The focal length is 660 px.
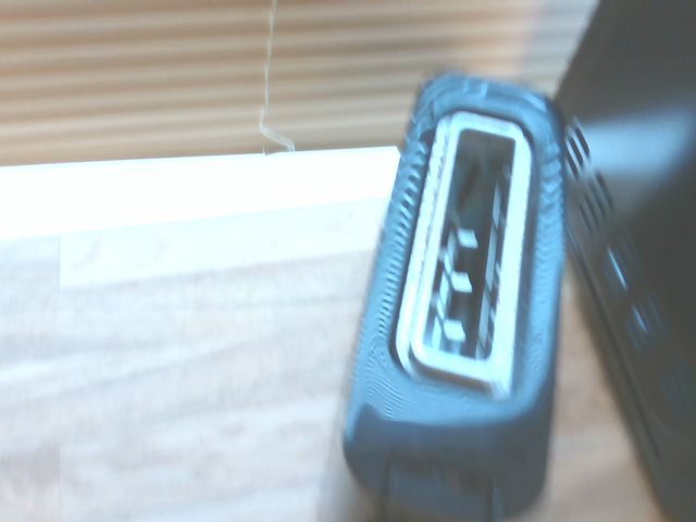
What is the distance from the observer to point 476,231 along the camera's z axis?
1.112ft

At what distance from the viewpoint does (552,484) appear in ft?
1.320

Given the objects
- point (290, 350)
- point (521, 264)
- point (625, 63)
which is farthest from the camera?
point (290, 350)

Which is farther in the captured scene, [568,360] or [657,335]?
[568,360]

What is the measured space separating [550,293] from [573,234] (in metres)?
0.170

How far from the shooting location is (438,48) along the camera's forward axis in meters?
0.458

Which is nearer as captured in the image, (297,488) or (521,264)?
(521,264)

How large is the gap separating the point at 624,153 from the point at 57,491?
36.7cm

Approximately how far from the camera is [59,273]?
435mm

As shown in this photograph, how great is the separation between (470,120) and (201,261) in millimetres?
214

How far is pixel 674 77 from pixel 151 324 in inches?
12.96

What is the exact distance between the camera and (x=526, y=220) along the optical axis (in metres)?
0.303

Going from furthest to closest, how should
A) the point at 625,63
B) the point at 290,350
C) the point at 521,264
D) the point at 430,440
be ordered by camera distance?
the point at 290,350 → the point at 625,63 → the point at 521,264 → the point at 430,440

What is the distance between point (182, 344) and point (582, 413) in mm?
259

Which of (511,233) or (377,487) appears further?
(511,233)

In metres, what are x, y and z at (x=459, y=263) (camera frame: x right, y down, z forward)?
(0.055, 0.004, 0.329)

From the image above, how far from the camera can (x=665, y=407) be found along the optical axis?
1.203 feet

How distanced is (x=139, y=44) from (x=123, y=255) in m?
0.137

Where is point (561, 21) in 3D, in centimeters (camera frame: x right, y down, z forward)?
(14.6, -16.1, 45.7)

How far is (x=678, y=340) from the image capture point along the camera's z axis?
0.347 m

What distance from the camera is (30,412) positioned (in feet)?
1.277

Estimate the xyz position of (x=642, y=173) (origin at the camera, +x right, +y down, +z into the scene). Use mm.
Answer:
(157, -44, 358)

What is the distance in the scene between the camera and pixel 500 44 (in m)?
0.464
